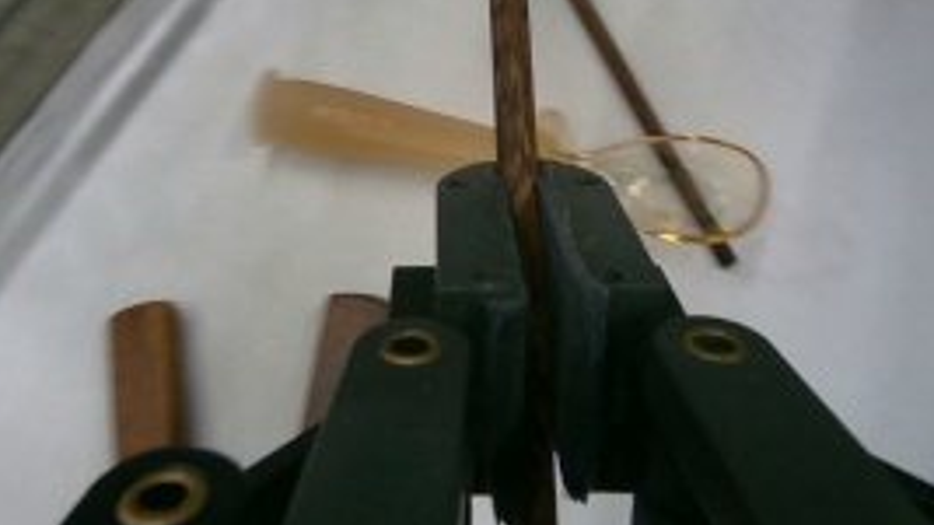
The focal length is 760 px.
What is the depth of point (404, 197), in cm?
19.9
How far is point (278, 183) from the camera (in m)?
0.20
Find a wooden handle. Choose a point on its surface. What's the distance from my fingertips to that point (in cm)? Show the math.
Where the fingertips would meet: pixel (519, 223), depth ≈ 11.4 cm
Wooden handle: pixel (141, 327), depth ≈ 17.5 cm
Forward = object depth - fingertip depth = 17.5 - 11.4 = 6.1 cm
Right of the fingertips ≈ -8.2 cm
Down from the fingertips ≈ 2.8 cm
Total distance = √(forward² + right² + down²) = √(6.1² + (-8.2)² + 2.8²) = 10.6 cm
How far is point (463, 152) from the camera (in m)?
0.20
